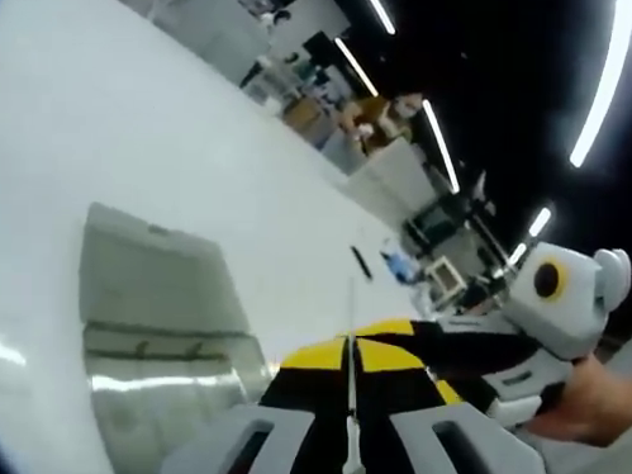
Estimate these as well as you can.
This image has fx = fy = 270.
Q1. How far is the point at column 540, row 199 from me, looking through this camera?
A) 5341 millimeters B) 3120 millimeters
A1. B

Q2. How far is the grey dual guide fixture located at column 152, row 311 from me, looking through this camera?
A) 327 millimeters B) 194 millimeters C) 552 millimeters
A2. B

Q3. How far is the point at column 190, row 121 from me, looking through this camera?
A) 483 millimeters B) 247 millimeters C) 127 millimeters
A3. A

